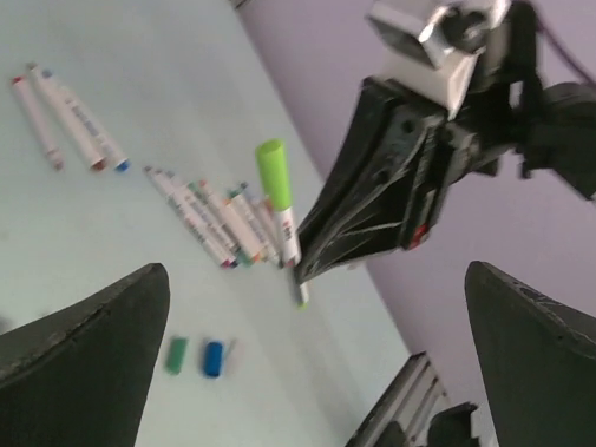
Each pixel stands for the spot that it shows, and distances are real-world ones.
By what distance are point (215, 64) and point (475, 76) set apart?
0.499 meters

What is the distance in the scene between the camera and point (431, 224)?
0.334m

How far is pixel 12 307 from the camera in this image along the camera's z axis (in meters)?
0.358

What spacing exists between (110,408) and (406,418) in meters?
0.690

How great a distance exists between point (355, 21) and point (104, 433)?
2.781ft

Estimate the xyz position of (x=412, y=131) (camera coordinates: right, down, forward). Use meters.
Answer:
(0.065, -0.052, 0.284)

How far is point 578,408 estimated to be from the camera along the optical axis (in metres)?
0.082

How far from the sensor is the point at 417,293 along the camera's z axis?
87.5 centimetres

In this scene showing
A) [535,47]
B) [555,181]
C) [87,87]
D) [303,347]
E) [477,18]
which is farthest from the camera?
[555,181]

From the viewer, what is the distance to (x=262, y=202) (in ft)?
2.192

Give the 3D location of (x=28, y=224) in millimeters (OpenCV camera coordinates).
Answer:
(-204, 1, 395)

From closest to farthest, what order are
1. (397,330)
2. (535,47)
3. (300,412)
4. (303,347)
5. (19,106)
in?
1. (535,47)
2. (19,106)
3. (300,412)
4. (303,347)
5. (397,330)

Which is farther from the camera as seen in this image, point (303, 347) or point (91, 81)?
point (303, 347)

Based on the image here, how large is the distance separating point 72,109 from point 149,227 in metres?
0.129

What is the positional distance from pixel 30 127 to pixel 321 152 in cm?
54.9

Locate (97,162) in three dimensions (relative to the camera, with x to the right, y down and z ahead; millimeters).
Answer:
(-182, -56, 469)

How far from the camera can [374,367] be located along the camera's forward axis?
72.4 cm

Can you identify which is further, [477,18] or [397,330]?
[397,330]

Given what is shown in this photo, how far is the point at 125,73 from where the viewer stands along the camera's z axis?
1.869 ft

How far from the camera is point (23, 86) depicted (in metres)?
0.442

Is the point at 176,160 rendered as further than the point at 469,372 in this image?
No

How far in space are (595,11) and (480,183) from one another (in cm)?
29.3

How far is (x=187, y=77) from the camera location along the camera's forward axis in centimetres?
66.8
